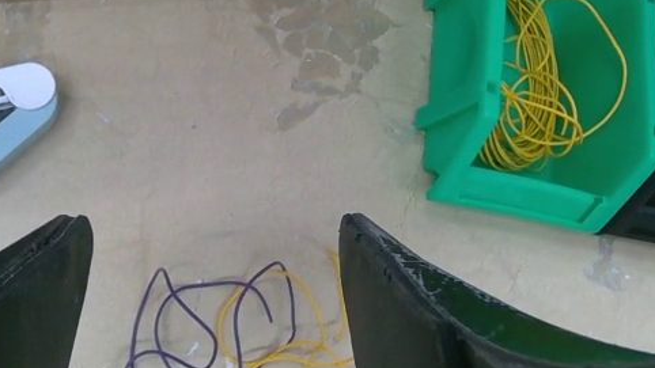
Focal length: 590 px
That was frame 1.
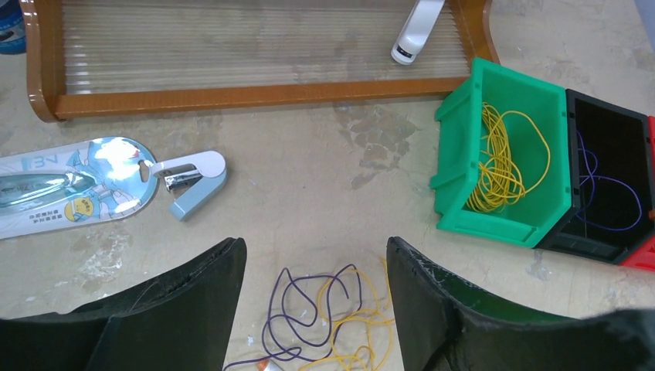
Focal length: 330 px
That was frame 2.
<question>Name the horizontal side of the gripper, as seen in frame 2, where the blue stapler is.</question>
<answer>left</answer>
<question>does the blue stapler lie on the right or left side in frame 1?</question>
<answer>left</answer>
